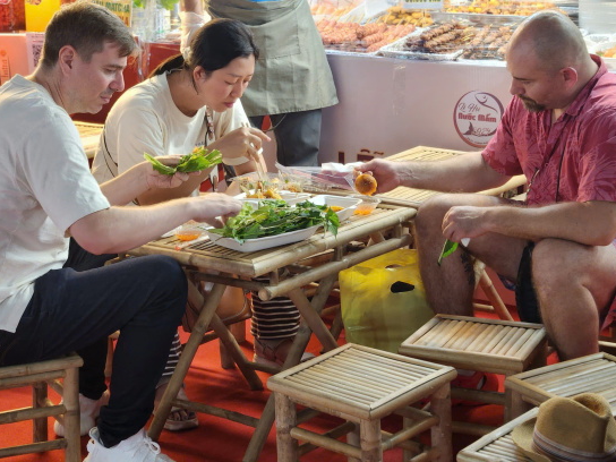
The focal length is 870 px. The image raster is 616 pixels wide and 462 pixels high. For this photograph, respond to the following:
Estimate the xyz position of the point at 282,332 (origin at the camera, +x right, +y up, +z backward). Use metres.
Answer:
(-0.11, -0.44, -3.81)

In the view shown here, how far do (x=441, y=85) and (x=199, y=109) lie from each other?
1.50 meters

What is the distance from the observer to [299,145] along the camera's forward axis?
4696 mm

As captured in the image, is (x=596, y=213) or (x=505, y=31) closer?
(x=596, y=213)

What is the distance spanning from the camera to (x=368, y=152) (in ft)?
15.9

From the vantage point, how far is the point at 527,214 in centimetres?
306

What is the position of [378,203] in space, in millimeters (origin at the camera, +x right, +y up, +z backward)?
(268, 105, -3310)

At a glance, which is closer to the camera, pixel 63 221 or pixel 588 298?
pixel 63 221

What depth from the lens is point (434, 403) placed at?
266cm

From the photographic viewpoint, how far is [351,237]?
9.53 ft

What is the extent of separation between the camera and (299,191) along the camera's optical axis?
133 inches

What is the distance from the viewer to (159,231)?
2594 millimetres

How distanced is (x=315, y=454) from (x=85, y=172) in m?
1.36

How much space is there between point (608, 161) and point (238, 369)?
1841mm

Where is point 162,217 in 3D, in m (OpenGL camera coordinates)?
(-0.43, 0.04, -2.59)

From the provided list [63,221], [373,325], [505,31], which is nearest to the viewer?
[63,221]

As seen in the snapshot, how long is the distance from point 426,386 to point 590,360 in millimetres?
536

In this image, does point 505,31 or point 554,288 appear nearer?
point 554,288

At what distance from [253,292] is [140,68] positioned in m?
2.49

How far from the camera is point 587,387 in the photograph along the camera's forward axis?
2475 mm

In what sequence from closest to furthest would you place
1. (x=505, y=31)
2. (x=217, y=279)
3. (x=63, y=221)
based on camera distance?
(x=63, y=221) → (x=217, y=279) → (x=505, y=31)

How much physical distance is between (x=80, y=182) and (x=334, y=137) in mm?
2653

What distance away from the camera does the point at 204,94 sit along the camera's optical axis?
3367 millimetres
